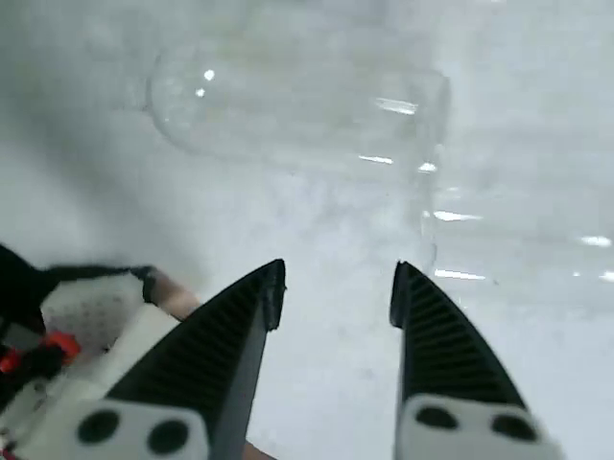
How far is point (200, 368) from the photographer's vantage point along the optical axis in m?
0.092

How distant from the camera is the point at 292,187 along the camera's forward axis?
0.192 meters

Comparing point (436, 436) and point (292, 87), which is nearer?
point (436, 436)

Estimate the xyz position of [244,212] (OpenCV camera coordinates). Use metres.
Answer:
(-0.033, -0.008, 0.203)

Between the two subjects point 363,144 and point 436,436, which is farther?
point 363,144

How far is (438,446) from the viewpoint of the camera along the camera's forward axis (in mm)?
70

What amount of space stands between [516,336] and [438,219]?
3.11 inches

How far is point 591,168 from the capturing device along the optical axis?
165 millimetres

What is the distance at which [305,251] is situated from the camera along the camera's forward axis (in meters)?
0.209

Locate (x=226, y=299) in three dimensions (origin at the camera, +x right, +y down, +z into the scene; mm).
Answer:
(-24, 19, 116)

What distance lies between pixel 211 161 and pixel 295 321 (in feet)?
0.321

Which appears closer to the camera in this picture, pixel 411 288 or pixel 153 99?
pixel 411 288

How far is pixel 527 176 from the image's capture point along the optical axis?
0.170 meters

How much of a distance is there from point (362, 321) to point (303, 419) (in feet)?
0.318

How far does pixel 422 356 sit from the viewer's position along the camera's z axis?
93mm

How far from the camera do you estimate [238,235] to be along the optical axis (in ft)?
0.690

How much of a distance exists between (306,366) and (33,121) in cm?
18.6
